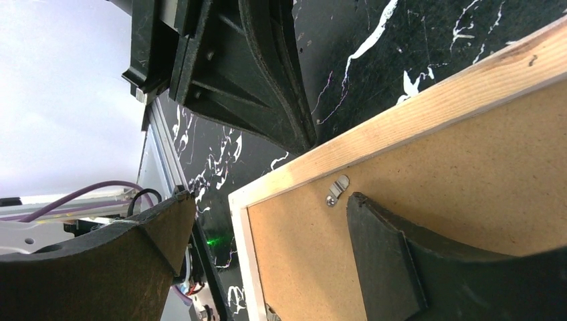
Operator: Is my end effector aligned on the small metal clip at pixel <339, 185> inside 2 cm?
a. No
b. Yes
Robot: a
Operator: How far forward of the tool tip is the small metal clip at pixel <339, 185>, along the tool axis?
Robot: 0.012 m
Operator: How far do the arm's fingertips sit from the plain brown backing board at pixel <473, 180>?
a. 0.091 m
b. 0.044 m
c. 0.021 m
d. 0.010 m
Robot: a
